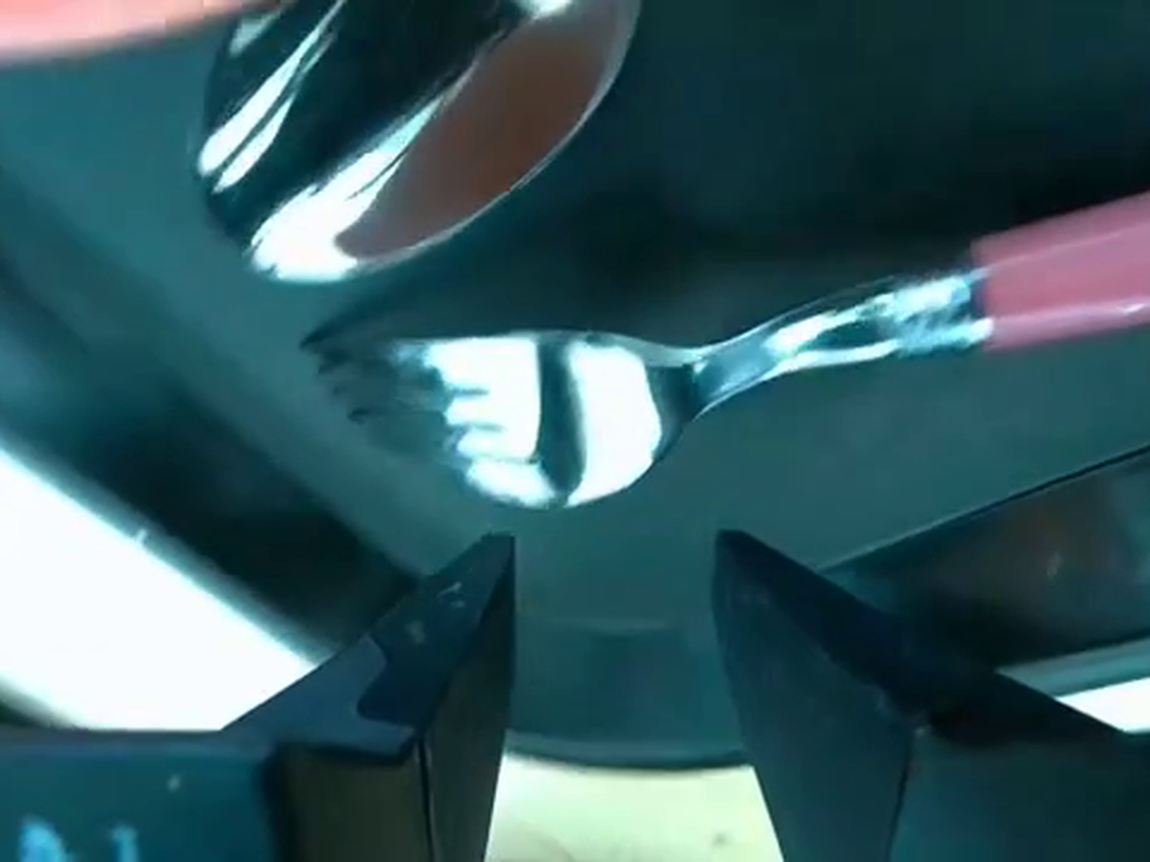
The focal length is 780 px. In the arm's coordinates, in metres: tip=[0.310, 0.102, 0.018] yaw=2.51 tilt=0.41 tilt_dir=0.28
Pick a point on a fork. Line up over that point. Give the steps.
Fork: pixel (743, 360)
Going straight down, the gripper lands at: (656, 457)
Gap right in the image ≈ 0.011 m
Gap up in the image ≈ 0.020 m
Image right, in the arm's axes = (cos(yaw), sin(yaw)) = (cos(2.51), sin(2.51)) = (-0.807, 0.590)
Image up, in the arm's axes = (-sin(yaw), cos(yaw)) = (-0.590, -0.807)
Move = gap right × image right + gap up × image up = 0.011 × (-0.807, 0.590) + 0.020 × (-0.590, -0.807) = (-0.021, -0.010) m
Goal = tip + move = (0.310, 0.102) + (-0.021, -0.010) = (0.289, 0.092) m
Distance to move = √((-0.021)² + (-0.010)²) = 0.023 m
Lined up before the move (within 0.02 m)? 0.023 ≥ 0.02, so no
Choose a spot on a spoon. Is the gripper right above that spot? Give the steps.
Spoon: pixel (410, 132)
Going straight down, the gripper lands at: (656, 457)
Gap right in the image ≈ -0.038 m
Gap up in the image ≈ 0.050 m
Image right, in the arm's axes = (cos(yaw), sin(yaw)) = (cos(2.51), sin(2.51)) = (-0.807, 0.590)
Image up, in the arm's axes = (-sin(yaw), cos(yaw)) = (-0.590, -0.807)
Move = gap right × image right + gap up × image up = -0.038 × (-0.807, 0.590) + 0.050 × (-0.590, -0.807) = (0.001, -0.063) m
Goal = tip + move = (0.310, 0.102) + (0.001, -0.063) = (0.311, 0.039) m
Distance to move = √(0.001² + (-0.063)²) = 0.063 m
Lined up (within 0.02 m)? 0.063 ≥ 0.02, so no
